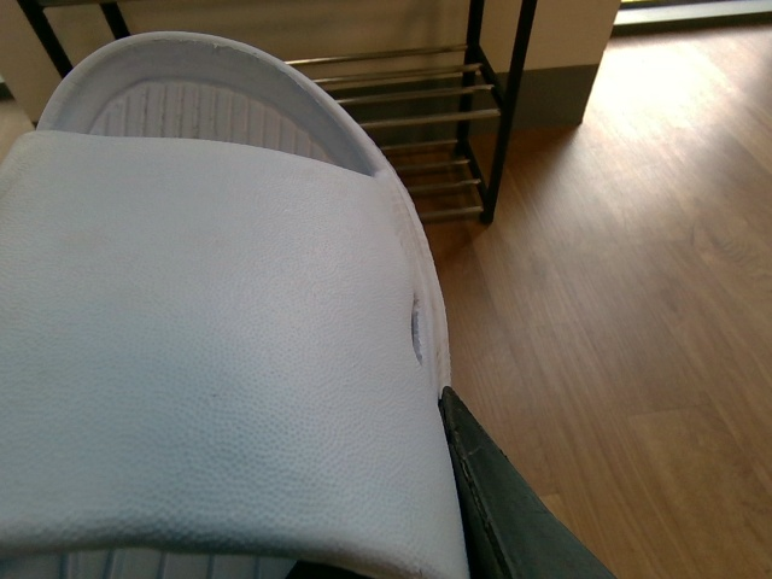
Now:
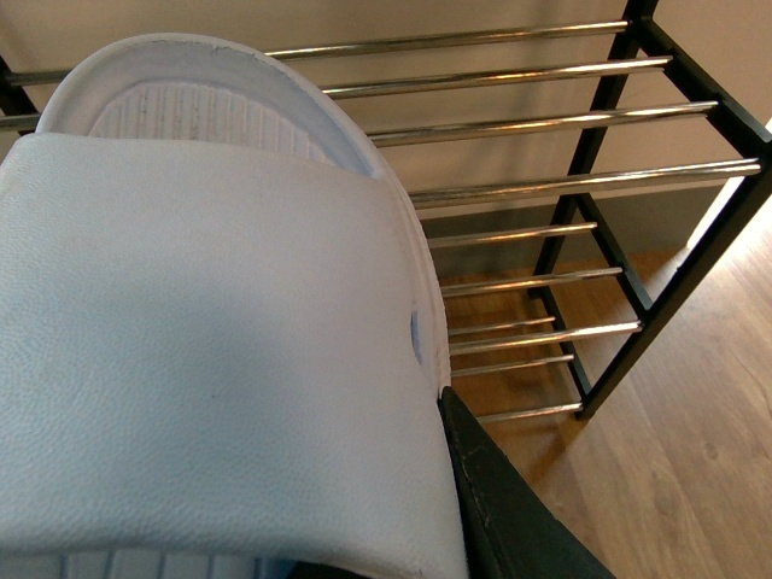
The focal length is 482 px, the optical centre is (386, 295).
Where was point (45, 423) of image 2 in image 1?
moved
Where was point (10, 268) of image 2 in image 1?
moved
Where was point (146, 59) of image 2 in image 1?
moved
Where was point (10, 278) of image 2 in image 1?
moved
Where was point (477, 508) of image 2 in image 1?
on the gripper
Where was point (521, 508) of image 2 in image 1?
on the gripper
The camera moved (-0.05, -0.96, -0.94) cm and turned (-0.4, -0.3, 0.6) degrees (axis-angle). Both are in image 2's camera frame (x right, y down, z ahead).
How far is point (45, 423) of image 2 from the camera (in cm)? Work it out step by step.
Same point in image 1: it moved, so can't triangulate
Estimated depth ≈ 5.5 cm
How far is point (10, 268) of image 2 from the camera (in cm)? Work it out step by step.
Same point in image 1: it moved, so can't triangulate
Estimated depth ≈ 6.4 cm
